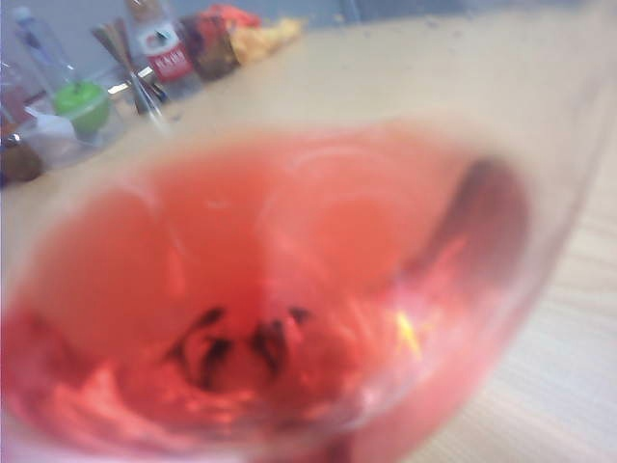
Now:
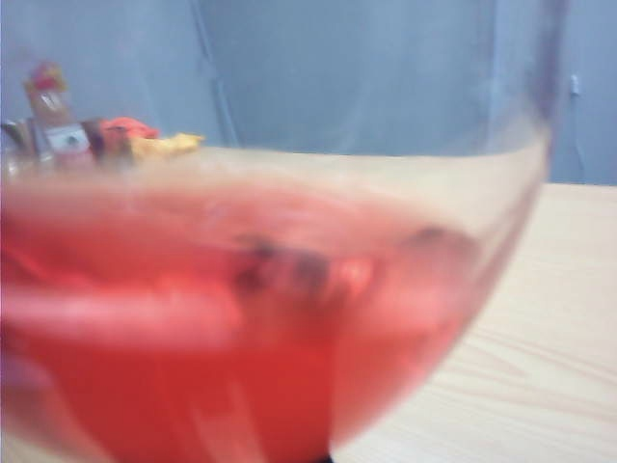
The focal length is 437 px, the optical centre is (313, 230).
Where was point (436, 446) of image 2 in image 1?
[584, 397]
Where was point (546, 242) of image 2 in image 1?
out of view
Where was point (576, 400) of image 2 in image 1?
out of view
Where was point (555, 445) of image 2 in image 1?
out of view
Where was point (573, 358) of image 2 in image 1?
out of view
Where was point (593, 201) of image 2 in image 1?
out of view
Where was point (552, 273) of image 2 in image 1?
out of view
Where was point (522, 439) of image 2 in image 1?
out of view
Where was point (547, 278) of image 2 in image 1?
out of view
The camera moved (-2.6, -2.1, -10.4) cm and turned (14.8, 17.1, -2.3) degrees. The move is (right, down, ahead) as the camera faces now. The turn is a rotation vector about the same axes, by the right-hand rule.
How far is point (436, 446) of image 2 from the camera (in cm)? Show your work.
In image 1: (584, 397)
Lens distortion: small
Without the rotation = (584, 397) rotated by (-14.8, -17.1, 2.3) degrees = (442, 519)
Shift in y = 519 - 446 = 73 px
Pixels from centre = 519 - 230 = 289 px
Depth = (focal length · move down - pixels from centre · move ahead) / shift = (437 · (-2.1) - 289 · (-10.4)) / 73 = (-917.7 - (-3005.6)) / 73 = 2087.9 / 73 = 28.6 cm
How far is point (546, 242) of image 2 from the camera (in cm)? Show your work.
In image 1: out of view, so can't triangulate
Depth by eye ≈ 50.7 cm
